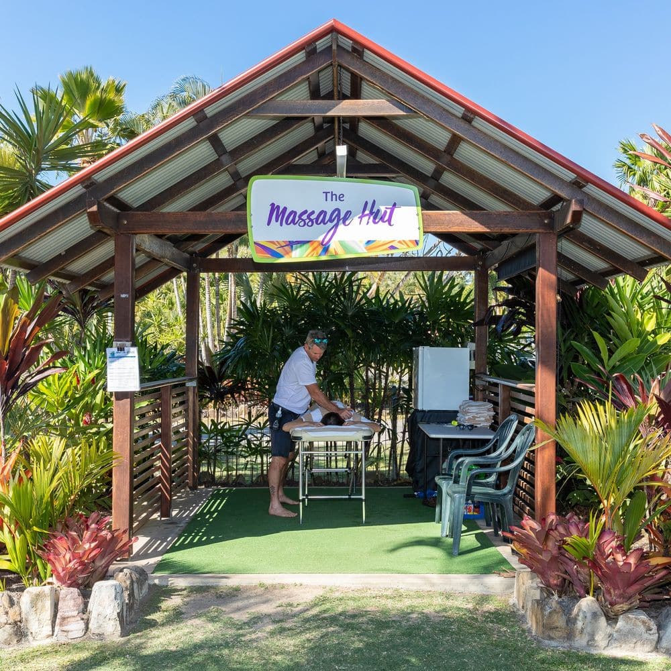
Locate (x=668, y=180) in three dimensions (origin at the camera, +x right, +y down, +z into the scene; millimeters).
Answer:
(3470, -1611, 7223)

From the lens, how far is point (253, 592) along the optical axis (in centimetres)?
462

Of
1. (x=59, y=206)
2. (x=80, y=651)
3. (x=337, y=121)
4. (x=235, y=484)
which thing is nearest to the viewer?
(x=80, y=651)

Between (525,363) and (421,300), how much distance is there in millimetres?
1573

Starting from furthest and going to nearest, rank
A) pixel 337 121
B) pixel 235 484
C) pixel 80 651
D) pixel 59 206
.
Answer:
pixel 235 484, pixel 337 121, pixel 59 206, pixel 80 651

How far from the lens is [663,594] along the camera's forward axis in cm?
420

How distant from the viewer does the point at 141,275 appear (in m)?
7.48

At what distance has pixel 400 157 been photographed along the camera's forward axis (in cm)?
682

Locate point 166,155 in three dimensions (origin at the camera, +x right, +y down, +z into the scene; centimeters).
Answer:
(-119, -127, 489)

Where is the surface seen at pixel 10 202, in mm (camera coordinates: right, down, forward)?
(-3474, -1416, 7410)

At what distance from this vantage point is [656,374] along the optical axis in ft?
17.8

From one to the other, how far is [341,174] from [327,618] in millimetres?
3297

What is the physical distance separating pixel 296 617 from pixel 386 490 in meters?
3.84

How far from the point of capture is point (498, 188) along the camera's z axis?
19.1 ft

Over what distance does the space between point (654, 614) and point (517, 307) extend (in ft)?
11.8

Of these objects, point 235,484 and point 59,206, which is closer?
point 59,206

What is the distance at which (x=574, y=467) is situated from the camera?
6.12 meters

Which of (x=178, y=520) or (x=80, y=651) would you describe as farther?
(x=178, y=520)

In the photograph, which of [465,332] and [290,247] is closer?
[290,247]

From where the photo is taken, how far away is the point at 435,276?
348 inches

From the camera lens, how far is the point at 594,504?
6.07m

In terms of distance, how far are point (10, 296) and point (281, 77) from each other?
2.46 metres

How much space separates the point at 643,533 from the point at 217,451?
4845 mm
